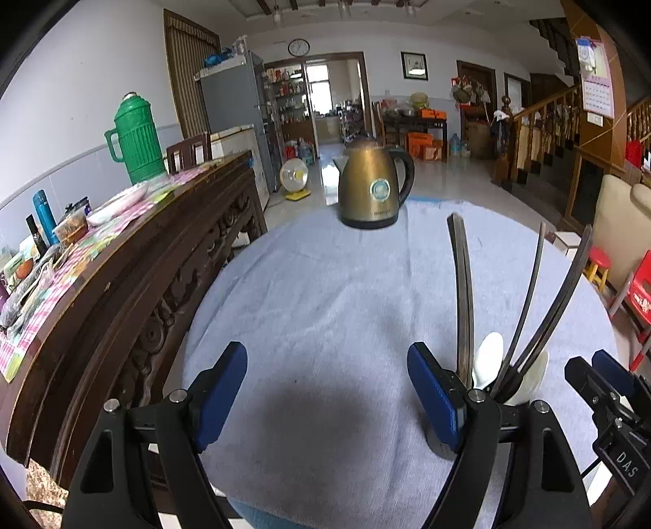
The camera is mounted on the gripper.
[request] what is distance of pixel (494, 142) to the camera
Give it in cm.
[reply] 316.8 cm
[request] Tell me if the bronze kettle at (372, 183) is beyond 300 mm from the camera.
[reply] yes
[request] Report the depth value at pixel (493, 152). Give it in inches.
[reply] 129.0 in
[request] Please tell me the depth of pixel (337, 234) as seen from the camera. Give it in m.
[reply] 0.558 m
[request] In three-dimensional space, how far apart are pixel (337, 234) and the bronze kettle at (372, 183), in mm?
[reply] 139 mm
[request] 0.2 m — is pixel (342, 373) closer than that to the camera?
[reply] no
